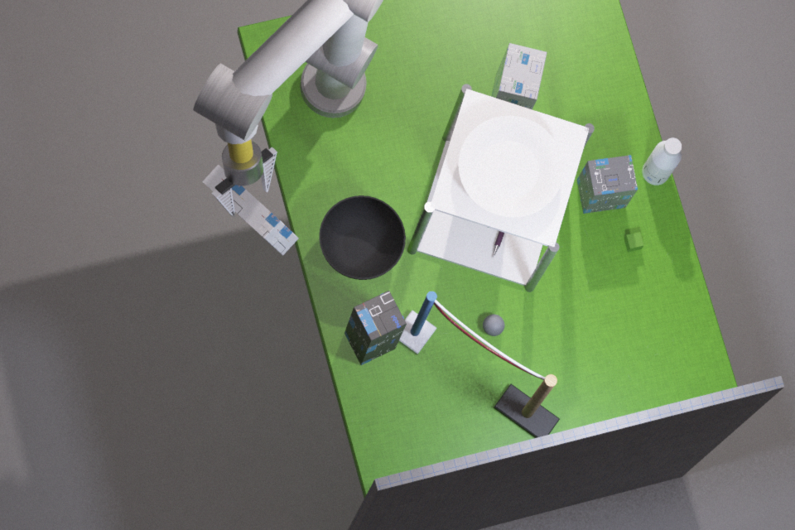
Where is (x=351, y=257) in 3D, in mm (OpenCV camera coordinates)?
(-82, -14, 4872)

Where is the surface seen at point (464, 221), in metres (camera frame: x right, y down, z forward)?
(0.121, -0.078, 4.905)

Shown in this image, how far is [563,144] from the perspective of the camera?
467.2cm

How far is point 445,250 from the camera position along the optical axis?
4.89 metres

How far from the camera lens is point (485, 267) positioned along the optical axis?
488.8 cm

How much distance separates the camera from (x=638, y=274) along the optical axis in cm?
492.2

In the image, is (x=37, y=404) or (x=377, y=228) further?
(x=37, y=404)

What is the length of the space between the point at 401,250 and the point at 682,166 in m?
1.01

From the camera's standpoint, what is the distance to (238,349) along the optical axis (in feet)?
17.88

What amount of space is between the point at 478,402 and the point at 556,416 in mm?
140

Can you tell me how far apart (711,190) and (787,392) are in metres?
0.45

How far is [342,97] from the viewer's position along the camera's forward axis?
4.91 metres

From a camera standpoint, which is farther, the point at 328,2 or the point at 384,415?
the point at 384,415

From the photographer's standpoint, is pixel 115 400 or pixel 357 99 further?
pixel 115 400

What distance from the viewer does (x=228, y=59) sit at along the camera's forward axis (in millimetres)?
5601

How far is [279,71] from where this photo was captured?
14.466 ft

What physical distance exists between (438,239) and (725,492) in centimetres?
96.8
